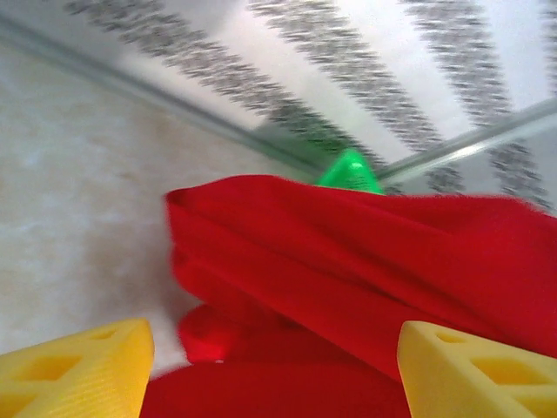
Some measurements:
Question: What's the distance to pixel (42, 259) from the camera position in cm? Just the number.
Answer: 30.4

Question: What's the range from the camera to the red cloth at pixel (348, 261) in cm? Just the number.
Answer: 19.6

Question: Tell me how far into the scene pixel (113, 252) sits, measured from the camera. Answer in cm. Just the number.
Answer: 35.7

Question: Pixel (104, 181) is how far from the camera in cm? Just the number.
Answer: 37.3

